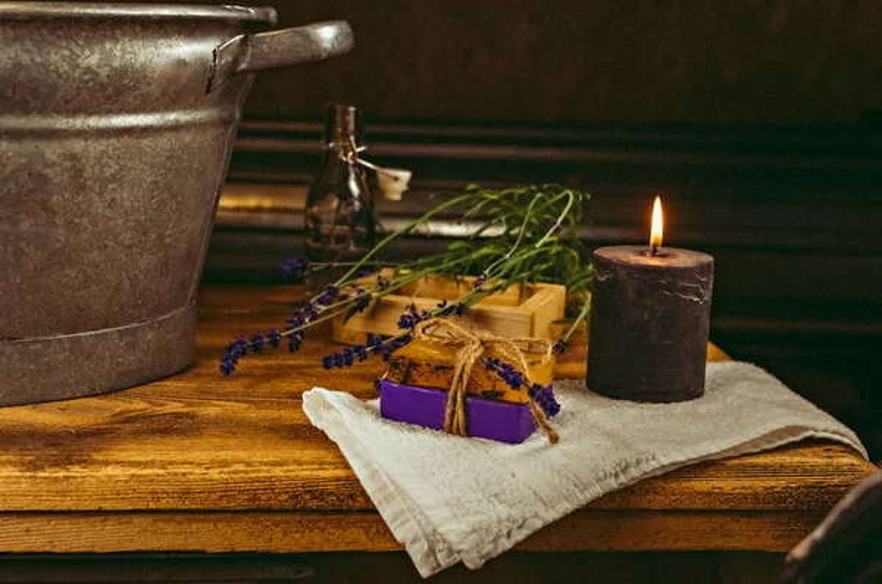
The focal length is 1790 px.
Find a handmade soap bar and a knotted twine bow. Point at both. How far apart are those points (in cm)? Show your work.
Handmade soap bar: at (481, 380), depth ≈ 93.1 cm
Knotted twine bow: at (468, 359), depth ≈ 92.4 cm
Gap across the image ≈ 1.3 cm
Depth gap = 93.1 - 92.4 = 0.7 cm
Distance = √(gap across the image² + depth gap²) = √(1.3² + 0.7²) = 1.5 cm
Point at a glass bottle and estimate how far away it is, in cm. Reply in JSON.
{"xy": [340, 197], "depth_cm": 125.5}
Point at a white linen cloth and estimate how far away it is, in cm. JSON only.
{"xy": [541, 472], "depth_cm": 88.8}
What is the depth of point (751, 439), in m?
0.93
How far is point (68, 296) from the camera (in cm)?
97.7
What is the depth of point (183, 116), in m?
0.98
